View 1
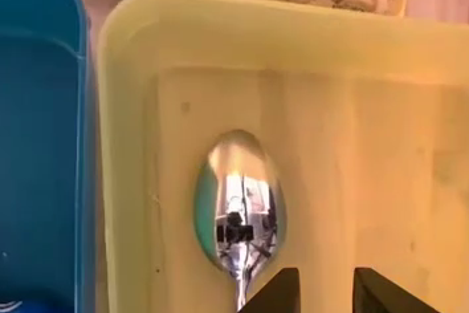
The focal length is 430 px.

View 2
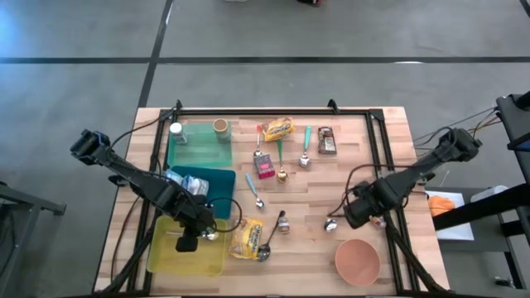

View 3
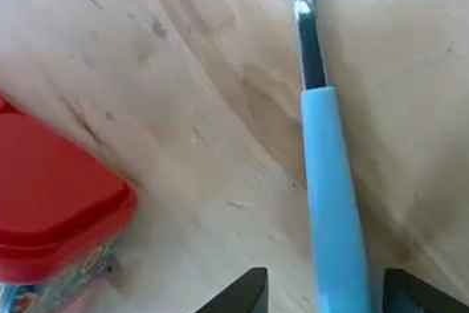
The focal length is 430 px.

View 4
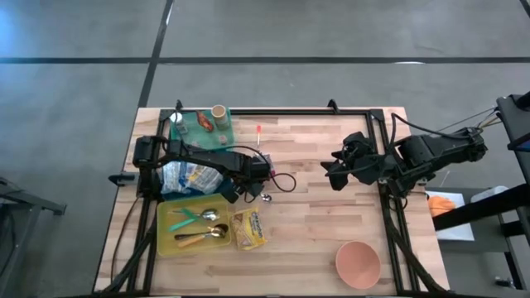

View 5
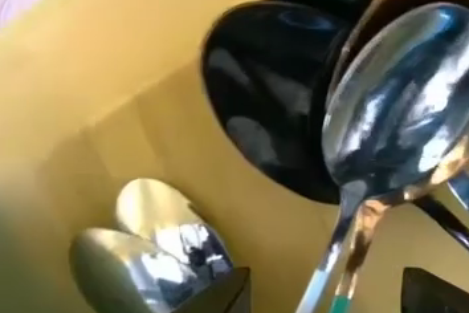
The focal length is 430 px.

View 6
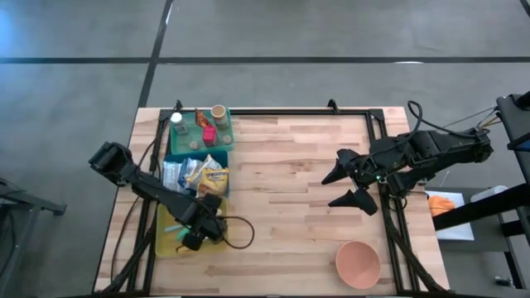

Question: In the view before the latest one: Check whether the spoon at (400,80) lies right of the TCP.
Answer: Yep

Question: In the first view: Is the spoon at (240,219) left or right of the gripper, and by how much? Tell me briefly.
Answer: For the spoon at (240,219): 3.1 centimeters to the left.

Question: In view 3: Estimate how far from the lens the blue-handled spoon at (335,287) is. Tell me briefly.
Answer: Looks like 9.5 centimeters.

